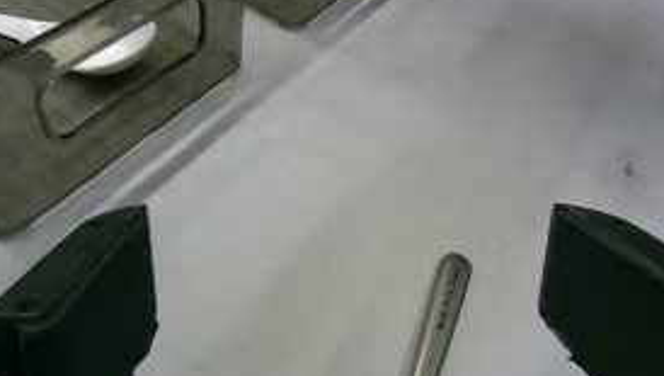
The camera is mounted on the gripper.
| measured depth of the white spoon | 25.2cm |
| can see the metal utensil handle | yes |
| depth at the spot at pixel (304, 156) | 25.0cm |
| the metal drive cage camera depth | not in frame |
